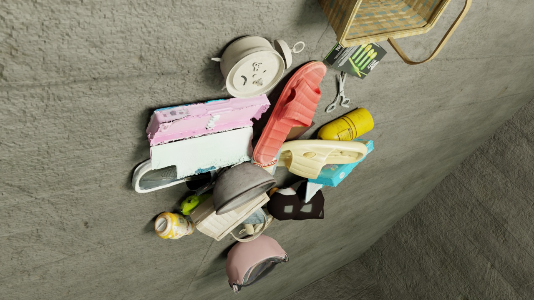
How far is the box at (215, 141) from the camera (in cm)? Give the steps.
Edges: (146, 129), (266, 111)
Real size ~ 23.0 cm
Size in the image = sqrt((266 - 146)**2 + (129 - 111)**2) = 121 px
Focal length ~ 380 px
Depth = focal length * real size / size in the image = 380 * 23.0 / 121 = 72.2 cm
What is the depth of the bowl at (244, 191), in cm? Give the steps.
Edges: (213, 207), (271, 174)
Real size ~ 13.9 cm
Size in the image = sqrt((271 - 213)**2 + (207 - 174)**2) = 67 px
Depth = focal length * real size / size in the image = 380 * 13.9 / 67 = 78.8 cm
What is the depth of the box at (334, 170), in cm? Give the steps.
Edges: (304, 200), (372, 140)
Real size ~ 26.5 cm
Size in the image = sqrt((372 - 304)**2 + (200 - 140)**2) = 91 px
Depth = focal length * real size / size in the image = 380 * 26.5 / 91 = 110.7 cm
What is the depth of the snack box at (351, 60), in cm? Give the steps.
Edges: (323, 60), (380, 60)
Real size ~ 12.3 cm
Size in the image = 380 - 323 = 57 px
Depth = focal length * real size / size in the image = 380 * 12.3 / 57 = 82.0 cm
